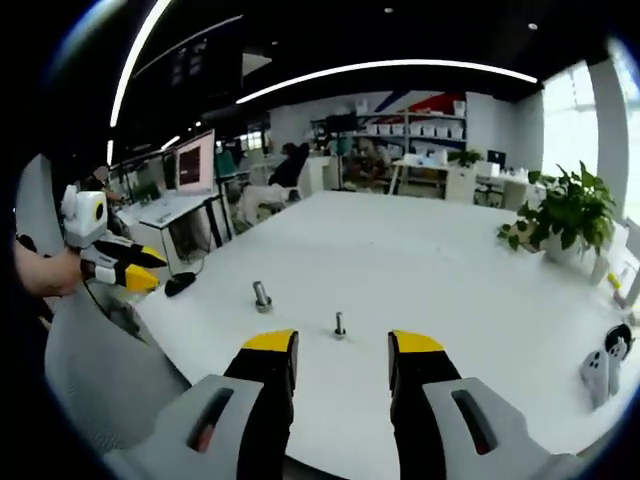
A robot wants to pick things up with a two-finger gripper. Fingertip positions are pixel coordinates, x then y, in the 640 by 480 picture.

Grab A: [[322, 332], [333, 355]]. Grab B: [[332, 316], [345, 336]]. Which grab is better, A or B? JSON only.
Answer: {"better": "B", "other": "misses"}

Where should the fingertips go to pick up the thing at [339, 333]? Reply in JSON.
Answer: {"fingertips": [[328, 327], [351, 323]]}

